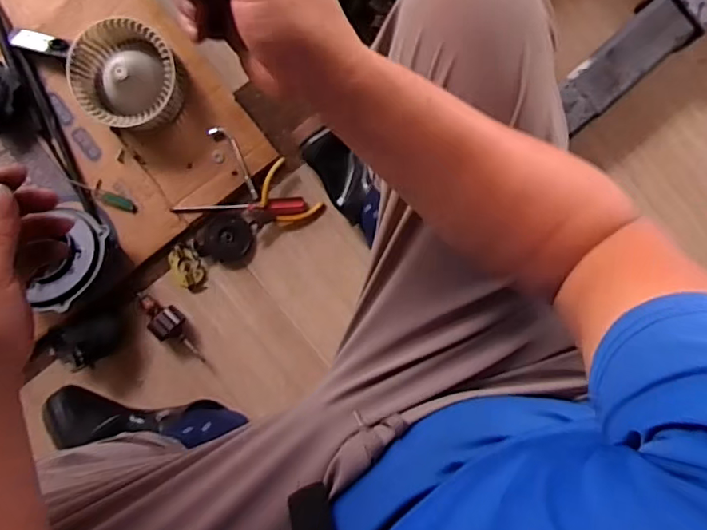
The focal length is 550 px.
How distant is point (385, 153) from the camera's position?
34.6 centimetres

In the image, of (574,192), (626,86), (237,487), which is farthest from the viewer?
(626,86)

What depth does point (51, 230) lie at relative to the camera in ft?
1.28

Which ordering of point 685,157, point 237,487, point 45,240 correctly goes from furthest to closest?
point 685,157, point 237,487, point 45,240

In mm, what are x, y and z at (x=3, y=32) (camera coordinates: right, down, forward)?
(-516, -343, 818)

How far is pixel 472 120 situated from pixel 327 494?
303mm

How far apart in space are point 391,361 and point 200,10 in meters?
0.31

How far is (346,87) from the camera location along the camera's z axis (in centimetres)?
31.7

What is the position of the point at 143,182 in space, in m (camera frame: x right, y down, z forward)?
(-0.309, -0.122, 0.817)

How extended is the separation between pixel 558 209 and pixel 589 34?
2.240 ft

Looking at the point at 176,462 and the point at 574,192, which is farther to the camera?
the point at 176,462

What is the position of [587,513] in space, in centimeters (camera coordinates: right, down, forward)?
(9.2, 9.8, 21.9)

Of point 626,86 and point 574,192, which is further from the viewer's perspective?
point 626,86

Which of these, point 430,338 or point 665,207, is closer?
point 430,338

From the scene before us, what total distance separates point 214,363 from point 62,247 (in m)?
0.27

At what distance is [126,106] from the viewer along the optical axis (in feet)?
2.54

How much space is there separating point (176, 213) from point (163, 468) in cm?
45.5

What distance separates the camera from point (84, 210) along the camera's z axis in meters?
0.78

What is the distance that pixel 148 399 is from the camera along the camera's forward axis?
824 millimetres

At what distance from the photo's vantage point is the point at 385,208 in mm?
464

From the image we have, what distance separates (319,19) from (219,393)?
2.152ft

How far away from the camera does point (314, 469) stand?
45.9 centimetres

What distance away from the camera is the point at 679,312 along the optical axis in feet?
0.85
